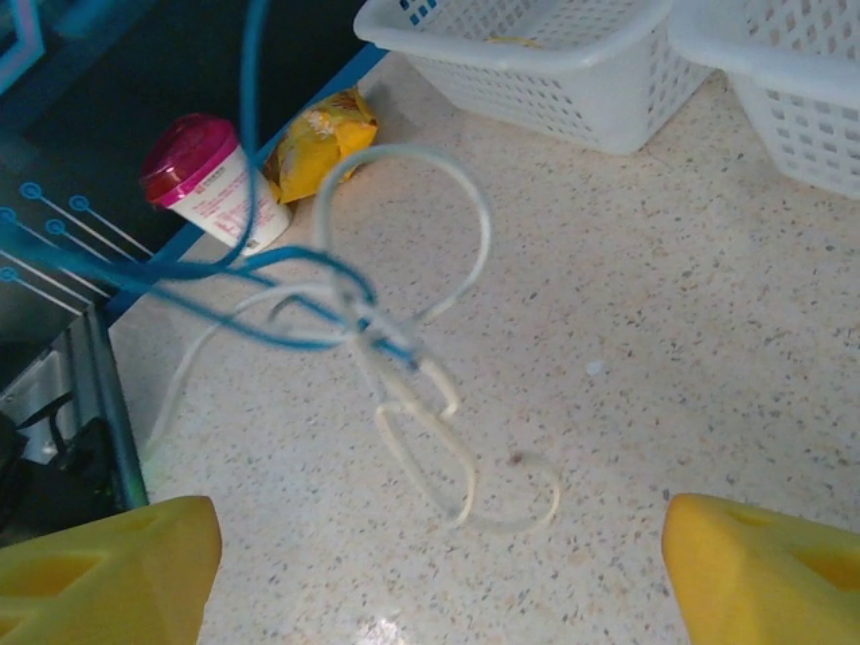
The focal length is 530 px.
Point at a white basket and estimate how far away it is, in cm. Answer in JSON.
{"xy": [605, 81], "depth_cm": 26.4}
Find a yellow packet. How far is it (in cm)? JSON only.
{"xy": [336, 128], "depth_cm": 46.1}
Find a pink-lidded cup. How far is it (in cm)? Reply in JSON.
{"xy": [195, 167], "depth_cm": 41.6}
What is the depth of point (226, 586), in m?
0.318
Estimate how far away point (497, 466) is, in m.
0.274
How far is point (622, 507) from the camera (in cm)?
23.5
